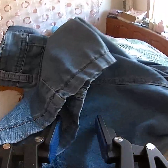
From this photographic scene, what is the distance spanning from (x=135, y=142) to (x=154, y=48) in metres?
0.51

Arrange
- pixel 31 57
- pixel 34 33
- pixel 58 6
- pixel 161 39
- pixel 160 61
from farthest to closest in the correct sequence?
pixel 58 6
pixel 161 39
pixel 160 61
pixel 34 33
pixel 31 57

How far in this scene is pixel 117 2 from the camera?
175.2cm

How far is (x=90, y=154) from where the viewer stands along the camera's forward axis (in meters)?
0.09

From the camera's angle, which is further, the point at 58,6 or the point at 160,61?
the point at 58,6

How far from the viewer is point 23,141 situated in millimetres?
73

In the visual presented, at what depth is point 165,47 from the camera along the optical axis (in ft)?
3.41

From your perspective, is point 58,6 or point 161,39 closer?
point 161,39

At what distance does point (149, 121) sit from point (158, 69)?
0.650 ft

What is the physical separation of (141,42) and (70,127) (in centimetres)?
55.8

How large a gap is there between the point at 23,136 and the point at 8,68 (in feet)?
0.34

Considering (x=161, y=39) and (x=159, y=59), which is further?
(x=161, y=39)

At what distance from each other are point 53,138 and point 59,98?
1.41 inches

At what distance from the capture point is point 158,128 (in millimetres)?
103

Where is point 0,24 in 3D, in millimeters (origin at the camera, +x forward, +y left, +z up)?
(1264, 1409, 1072)

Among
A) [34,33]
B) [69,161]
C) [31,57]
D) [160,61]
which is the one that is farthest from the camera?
[160,61]

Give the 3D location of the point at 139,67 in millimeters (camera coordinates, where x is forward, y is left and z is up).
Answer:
(145, -81, 26)

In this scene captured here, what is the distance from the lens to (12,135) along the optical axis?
71 mm

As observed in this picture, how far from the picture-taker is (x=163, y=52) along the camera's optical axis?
110.6cm

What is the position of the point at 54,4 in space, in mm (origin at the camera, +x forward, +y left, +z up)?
(1482, 487, 1394)

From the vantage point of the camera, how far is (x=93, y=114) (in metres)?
0.13

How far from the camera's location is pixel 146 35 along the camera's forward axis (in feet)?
4.21

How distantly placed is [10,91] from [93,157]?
13.6 cm
